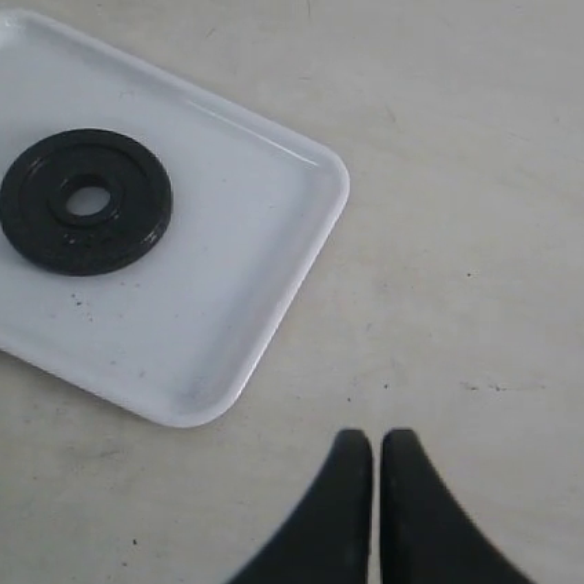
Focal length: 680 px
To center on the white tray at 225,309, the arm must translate left.
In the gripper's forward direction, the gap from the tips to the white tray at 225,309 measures 26cm.
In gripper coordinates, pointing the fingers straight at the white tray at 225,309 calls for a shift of 9cm to the left and 7cm down.
